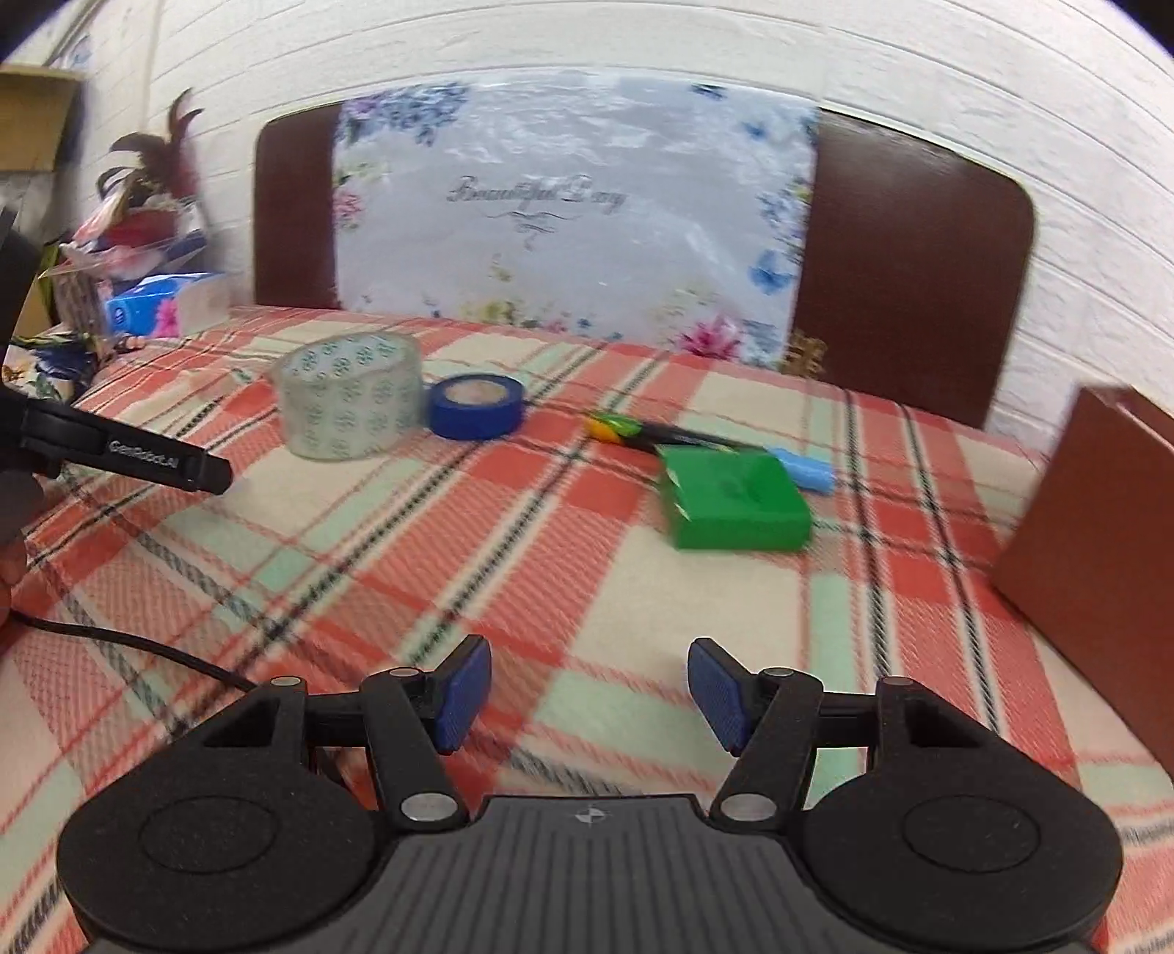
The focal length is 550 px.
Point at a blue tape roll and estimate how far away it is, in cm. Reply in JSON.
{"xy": [475, 406], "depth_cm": 28.1}
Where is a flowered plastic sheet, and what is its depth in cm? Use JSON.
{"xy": [565, 213], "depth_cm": 42.9}
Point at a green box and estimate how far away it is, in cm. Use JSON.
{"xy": [734, 500], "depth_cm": 22.9}
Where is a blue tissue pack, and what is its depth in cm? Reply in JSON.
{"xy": [166, 301], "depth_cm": 40.8}
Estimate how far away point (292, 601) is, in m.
0.174
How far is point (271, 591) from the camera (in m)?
0.176
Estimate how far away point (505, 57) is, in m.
0.376
